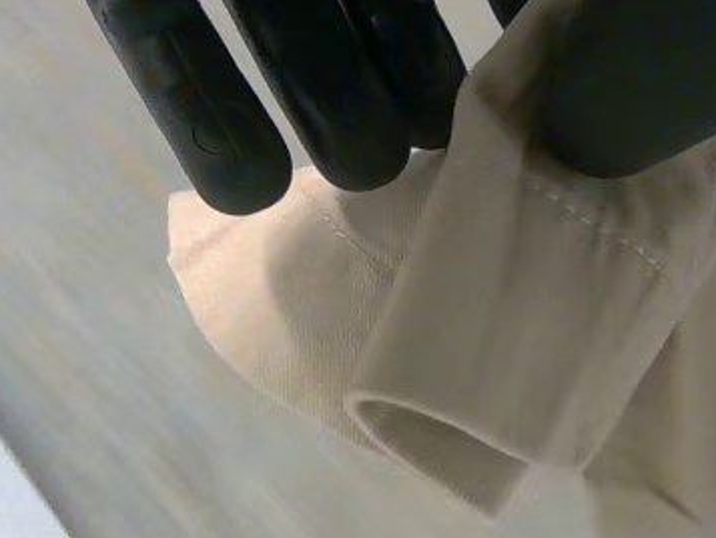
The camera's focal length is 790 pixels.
[request] Determine the distance from the spot at pixel column 9, row 290 to the spot at pixel column 53, row 87. (in inches) Leave out the unit.
[reply] 7.0
[request] Determine the distance from the spot at pixel column 129, row 147 to the spot at pixel column 189, row 498. (in inches) Leave out the unit.
[reply] 11.6
[request] Determine the distance from the spot at pixel column 253, row 448 to the spot at pixel column 191, row 330. (in inches) Leave out the unit.
[reply] 4.3
[request] What depth would a depth sensor at the camera report for the spot at pixel column 129, row 147 in inches? Leave out the unit.
[reply] 27.1
[request] In this picture, how far from the camera is the spot at pixel column 189, row 498 in inches? Leave out the unit.
[reply] 26.3
